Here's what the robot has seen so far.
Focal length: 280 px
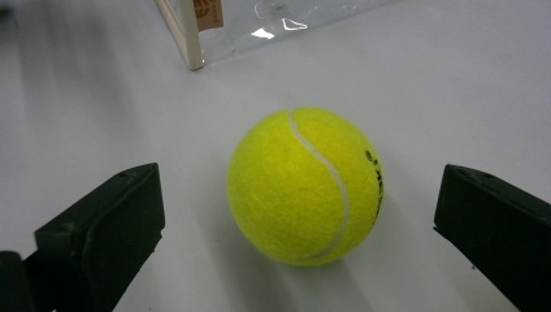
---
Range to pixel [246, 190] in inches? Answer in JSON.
{"result_in": 4.0}

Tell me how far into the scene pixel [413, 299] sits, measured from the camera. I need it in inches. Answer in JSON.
{"result_in": 5.2}

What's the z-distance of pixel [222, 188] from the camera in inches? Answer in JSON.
{"result_in": 6.4}

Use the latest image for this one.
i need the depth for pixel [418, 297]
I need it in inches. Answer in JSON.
{"result_in": 5.2}

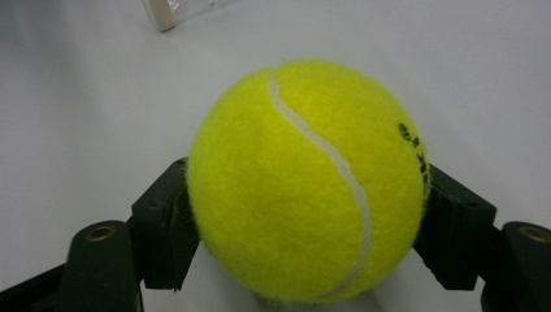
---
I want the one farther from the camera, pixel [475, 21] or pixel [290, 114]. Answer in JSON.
{"result": "pixel [475, 21]"}

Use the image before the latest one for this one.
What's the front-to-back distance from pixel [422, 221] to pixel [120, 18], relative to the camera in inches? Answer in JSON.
{"result_in": 3.6}

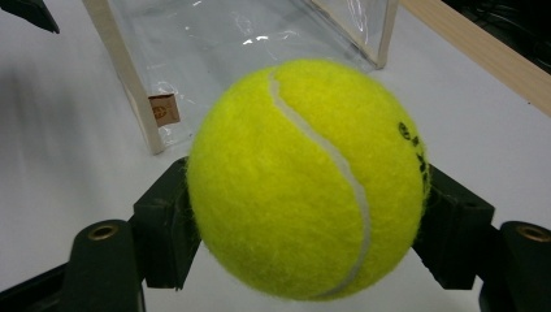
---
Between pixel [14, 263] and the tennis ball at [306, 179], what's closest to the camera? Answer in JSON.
{"result": "tennis ball at [306, 179]"}

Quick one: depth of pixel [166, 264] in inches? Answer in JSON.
{"result_in": 2.8}

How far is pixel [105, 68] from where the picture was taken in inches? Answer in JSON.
{"result_in": 11.3}

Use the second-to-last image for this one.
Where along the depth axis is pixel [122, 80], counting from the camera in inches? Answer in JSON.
{"result_in": 6.0}

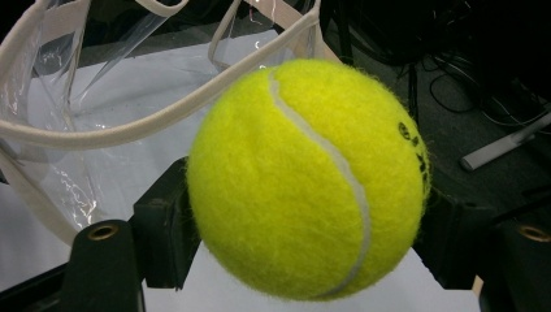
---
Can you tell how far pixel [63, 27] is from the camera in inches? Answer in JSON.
{"result_in": 9.1}

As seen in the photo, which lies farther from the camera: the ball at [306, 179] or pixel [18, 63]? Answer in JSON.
{"result": "pixel [18, 63]"}

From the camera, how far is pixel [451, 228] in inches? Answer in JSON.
{"result_in": 2.8}

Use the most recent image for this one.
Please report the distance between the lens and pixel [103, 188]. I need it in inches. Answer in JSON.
{"result_in": 12.6}

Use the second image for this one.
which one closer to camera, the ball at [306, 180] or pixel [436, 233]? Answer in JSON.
{"result": "ball at [306, 180]"}

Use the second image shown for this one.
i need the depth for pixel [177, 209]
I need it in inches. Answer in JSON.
{"result_in": 2.8}

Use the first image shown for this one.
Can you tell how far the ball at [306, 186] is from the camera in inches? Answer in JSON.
{"result_in": 3.6}

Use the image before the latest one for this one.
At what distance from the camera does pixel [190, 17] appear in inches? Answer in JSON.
{"result_in": 13.3}

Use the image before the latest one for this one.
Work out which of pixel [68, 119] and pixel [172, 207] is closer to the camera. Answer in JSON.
{"result": "pixel [172, 207]"}

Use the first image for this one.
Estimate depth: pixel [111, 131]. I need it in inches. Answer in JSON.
{"result_in": 7.2}

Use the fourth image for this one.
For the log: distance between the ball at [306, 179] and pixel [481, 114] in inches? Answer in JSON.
{"result_in": 69.2}

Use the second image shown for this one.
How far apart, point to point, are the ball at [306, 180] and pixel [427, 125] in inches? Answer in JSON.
{"result_in": 4.1}

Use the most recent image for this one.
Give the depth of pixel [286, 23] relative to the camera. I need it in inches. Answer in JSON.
{"result_in": 13.1}

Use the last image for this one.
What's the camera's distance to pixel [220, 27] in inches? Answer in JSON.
{"result_in": 14.2}

